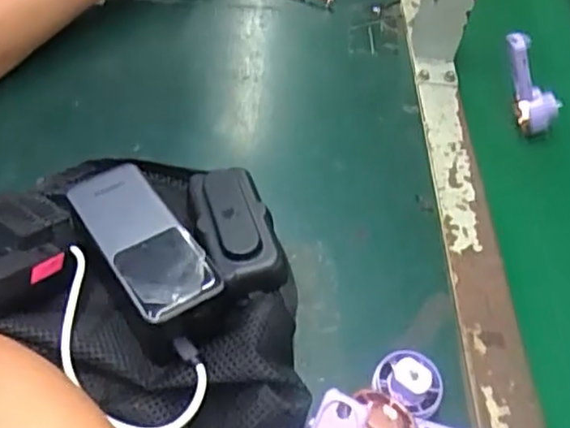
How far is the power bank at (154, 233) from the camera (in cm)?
41.0
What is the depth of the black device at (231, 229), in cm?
44.4
